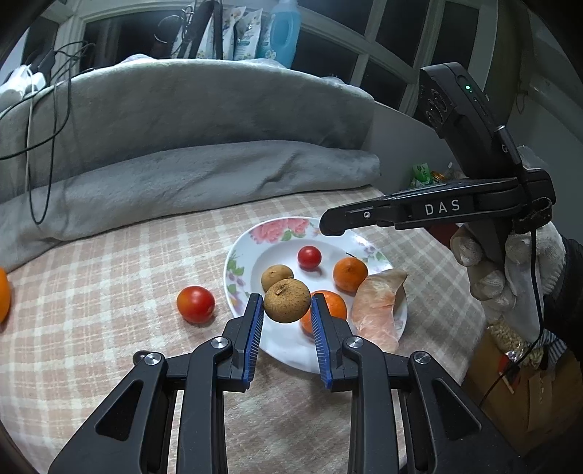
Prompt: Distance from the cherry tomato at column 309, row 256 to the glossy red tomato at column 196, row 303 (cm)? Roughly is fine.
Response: 12 cm

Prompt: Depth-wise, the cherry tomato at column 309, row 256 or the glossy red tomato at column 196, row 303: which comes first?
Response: the glossy red tomato

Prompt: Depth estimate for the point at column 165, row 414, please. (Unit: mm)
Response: 50 mm

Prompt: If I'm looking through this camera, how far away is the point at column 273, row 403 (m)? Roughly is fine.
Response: 0.14 m

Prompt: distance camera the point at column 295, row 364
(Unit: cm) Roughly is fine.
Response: 13 cm

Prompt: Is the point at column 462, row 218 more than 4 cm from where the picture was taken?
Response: yep

